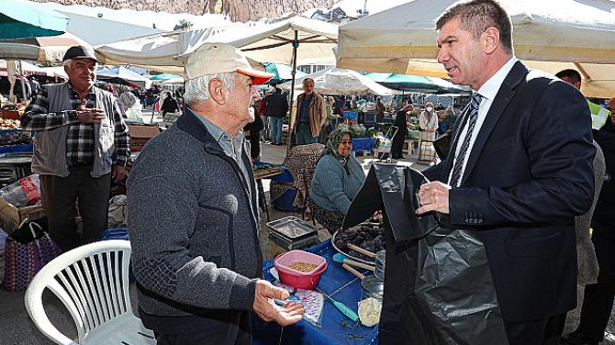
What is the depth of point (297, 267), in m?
2.22
